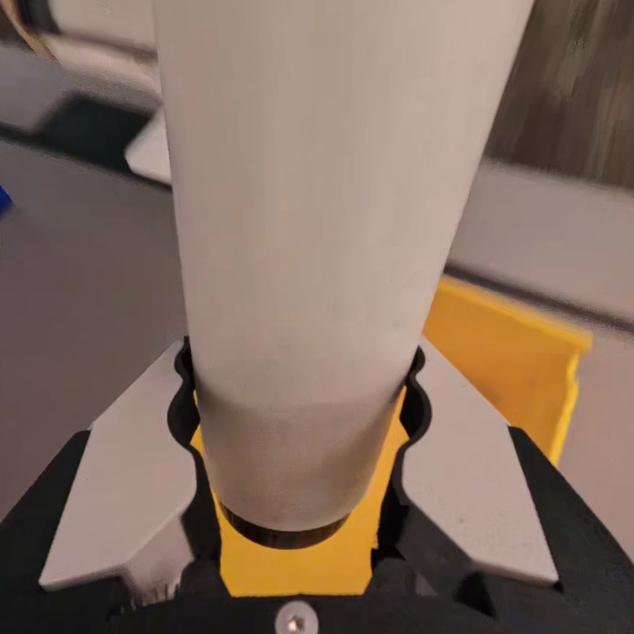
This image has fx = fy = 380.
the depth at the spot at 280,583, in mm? It's about 264 mm away.
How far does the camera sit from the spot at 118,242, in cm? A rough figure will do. Close to 45 cm.
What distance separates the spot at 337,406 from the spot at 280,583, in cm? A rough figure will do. Around 25 cm, point to point.
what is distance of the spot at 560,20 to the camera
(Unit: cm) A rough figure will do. I'd say 197 cm.
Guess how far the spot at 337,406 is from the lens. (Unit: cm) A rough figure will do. Its depth is about 10 cm.
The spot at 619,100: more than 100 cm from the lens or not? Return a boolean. True
